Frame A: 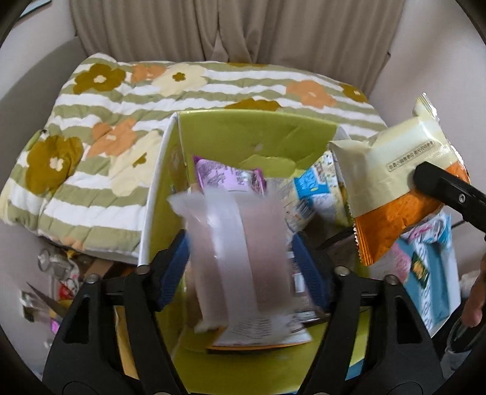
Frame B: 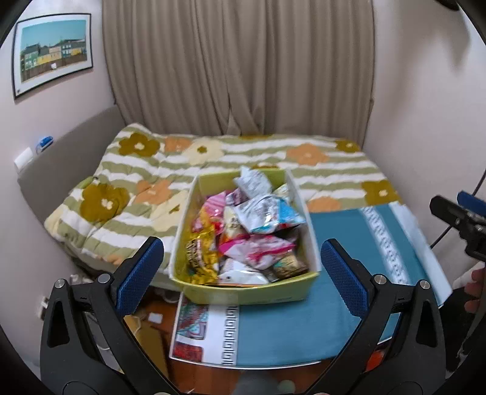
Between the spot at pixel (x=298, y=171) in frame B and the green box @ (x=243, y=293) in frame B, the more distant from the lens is the spot at pixel (x=298, y=171) in frame B.
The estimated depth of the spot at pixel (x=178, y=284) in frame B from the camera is 26.8 cm.
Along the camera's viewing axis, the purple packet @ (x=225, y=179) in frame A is 21.5 cm out.
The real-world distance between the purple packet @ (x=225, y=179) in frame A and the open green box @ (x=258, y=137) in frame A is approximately 9.5 cm.
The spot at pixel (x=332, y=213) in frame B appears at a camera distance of 52.5 cm.
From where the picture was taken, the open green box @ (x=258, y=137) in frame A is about 27.0 cm away.
